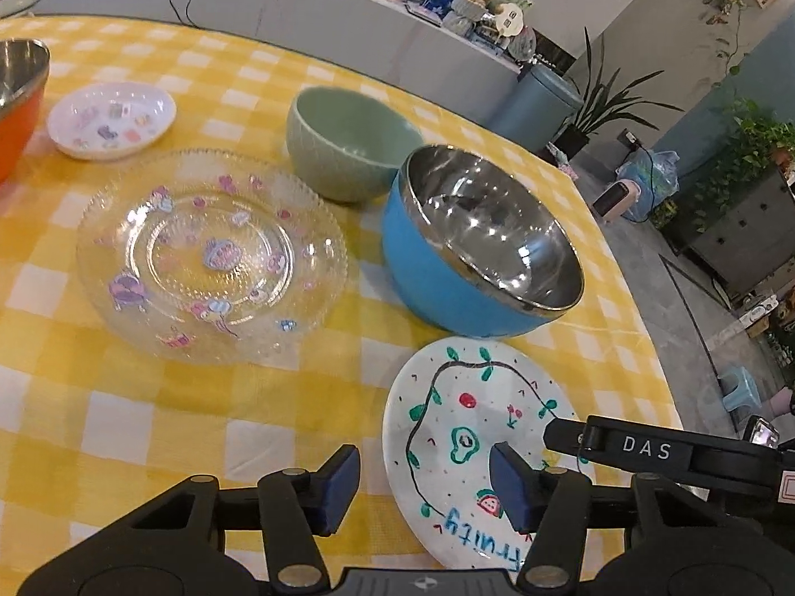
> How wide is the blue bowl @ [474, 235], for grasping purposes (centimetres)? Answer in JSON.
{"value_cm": 10.8}
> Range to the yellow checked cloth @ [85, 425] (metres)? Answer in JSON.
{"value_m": 0.130}
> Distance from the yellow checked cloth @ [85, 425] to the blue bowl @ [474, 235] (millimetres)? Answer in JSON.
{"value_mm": 242}
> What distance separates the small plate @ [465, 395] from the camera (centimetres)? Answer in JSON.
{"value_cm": 23.7}
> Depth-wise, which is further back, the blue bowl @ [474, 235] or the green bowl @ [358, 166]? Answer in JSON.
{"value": "blue bowl"}
